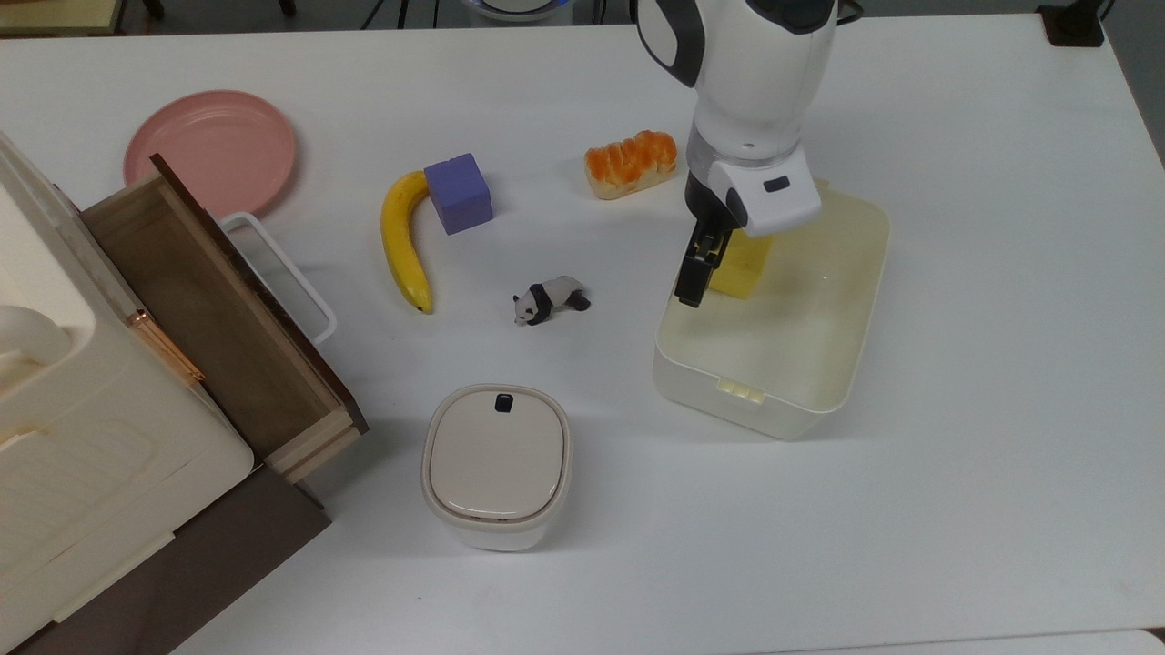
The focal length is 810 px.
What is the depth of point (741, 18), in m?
0.547
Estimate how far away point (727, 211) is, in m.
0.710
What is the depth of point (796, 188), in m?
0.650
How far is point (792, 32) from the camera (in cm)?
54.3
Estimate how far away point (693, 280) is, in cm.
75.3
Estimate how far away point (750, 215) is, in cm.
64.1
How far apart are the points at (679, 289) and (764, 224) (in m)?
0.146
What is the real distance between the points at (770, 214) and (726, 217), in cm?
7.7
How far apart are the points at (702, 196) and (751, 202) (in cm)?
7.6
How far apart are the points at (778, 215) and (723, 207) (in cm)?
7.4
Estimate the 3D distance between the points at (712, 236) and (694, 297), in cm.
6.2
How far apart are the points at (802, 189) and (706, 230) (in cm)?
11.2
